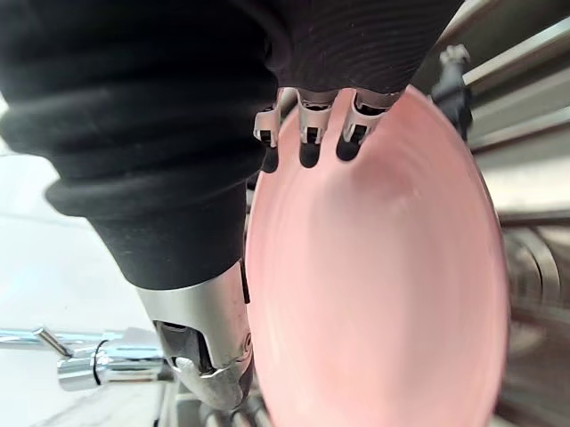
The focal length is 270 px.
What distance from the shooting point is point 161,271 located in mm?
62

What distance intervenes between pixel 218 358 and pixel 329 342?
12.0cm

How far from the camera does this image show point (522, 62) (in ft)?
0.306

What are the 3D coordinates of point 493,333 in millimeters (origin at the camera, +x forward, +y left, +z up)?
(78, -62, -32)

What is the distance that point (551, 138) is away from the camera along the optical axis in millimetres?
87

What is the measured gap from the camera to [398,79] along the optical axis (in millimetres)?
83

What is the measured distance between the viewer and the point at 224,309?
0.074 m

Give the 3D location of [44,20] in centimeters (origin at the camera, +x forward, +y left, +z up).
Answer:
(3.8, 3.3, 2.9)

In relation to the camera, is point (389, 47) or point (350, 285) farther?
point (350, 285)

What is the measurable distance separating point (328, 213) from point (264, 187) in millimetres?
67

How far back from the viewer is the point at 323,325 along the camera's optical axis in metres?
0.186

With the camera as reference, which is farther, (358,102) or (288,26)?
(358,102)

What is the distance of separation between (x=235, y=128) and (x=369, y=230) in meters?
0.129

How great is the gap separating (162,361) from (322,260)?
212 millimetres

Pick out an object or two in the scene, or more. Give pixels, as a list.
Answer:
- plate (383,285)

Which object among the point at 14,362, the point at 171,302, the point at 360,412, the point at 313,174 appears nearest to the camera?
the point at 171,302

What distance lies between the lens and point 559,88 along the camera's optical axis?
0.086 m

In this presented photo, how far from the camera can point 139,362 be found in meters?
0.273
